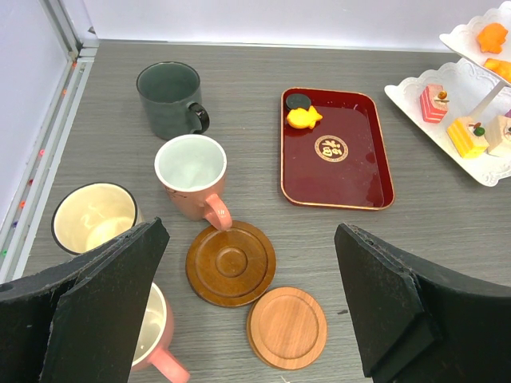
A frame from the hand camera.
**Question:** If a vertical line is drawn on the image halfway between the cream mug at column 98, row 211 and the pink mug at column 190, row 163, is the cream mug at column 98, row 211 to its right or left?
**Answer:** Left.

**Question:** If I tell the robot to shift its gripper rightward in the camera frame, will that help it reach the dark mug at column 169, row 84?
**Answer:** No.

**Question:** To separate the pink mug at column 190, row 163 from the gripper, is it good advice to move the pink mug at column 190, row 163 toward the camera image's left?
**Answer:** Yes.

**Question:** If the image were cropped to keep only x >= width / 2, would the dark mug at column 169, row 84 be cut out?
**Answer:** Yes.

